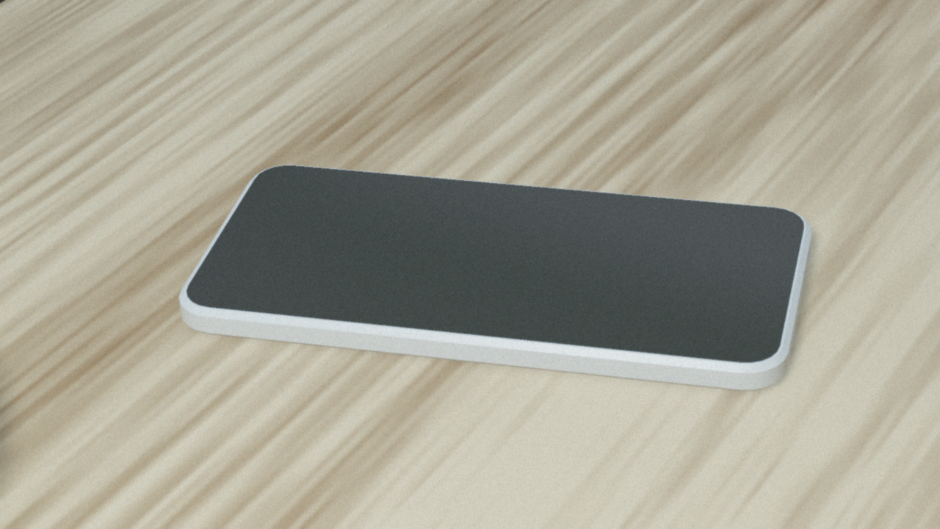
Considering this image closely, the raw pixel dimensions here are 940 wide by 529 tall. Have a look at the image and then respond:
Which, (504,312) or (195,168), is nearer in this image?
(504,312)

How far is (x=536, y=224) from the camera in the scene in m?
0.56

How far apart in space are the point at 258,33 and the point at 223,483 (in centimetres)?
23.0

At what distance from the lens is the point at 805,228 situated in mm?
554

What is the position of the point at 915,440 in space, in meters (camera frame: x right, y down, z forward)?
(0.104, 0.041, 0.490)

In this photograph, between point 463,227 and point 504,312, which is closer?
point 504,312

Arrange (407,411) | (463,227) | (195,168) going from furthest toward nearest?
(195,168) > (463,227) > (407,411)

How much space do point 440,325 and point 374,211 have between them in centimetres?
5.8

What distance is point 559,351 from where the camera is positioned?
1.685 ft

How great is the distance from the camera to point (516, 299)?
53.1 centimetres

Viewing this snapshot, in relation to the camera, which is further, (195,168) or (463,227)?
(195,168)

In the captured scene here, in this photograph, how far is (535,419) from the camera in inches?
19.79

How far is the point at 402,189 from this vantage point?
1.897ft

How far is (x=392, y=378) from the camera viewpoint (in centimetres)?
51.9

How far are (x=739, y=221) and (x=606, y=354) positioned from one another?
0.224ft

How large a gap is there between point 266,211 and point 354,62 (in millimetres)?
103

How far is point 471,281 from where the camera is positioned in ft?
1.77

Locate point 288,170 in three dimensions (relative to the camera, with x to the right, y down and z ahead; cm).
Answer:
(-5.1, -2.6, 59.0)

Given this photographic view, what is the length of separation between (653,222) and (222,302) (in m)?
0.12

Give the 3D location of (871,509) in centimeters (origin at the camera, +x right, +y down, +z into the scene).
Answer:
(9.0, 5.5, 47.0)

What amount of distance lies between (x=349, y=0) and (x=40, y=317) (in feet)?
0.64

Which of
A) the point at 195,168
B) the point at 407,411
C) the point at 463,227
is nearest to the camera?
the point at 407,411

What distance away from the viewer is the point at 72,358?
53.2 cm
